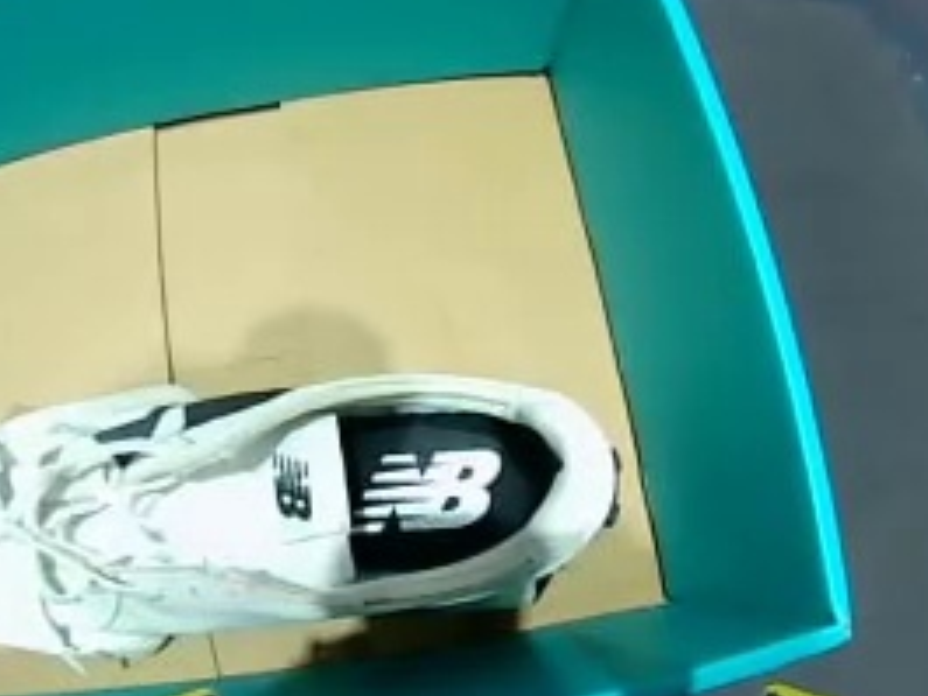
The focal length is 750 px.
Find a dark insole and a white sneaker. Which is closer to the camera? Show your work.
Dark insole: at (442, 487), depth: about 28.0 cm
White sneaker: at (131, 522), depth: about 23.0 cm
Comparison: 23.0 < 28.0
Answer: white sneaker
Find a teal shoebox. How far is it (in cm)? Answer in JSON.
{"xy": [208, 8], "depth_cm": 26.3}
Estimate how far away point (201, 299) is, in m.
0.325
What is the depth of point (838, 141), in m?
0.411
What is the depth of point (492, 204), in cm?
35.6
